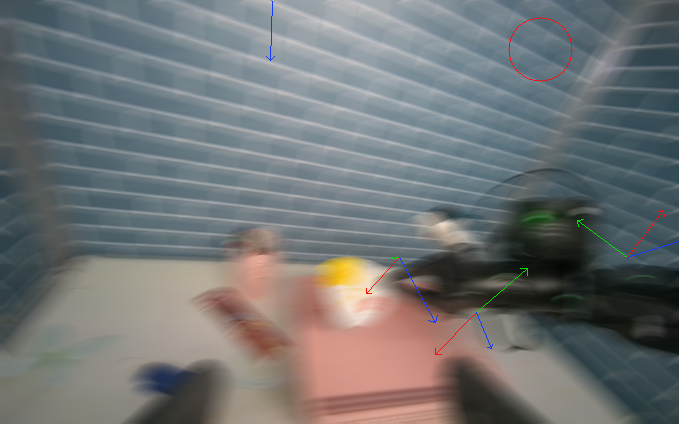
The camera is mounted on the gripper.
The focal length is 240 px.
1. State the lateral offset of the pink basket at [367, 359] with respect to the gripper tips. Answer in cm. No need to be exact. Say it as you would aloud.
right by seven centimetres
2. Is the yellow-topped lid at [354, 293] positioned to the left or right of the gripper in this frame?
right
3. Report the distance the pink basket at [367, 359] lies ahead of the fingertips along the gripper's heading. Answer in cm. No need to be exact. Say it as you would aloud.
twenty-four centimetres
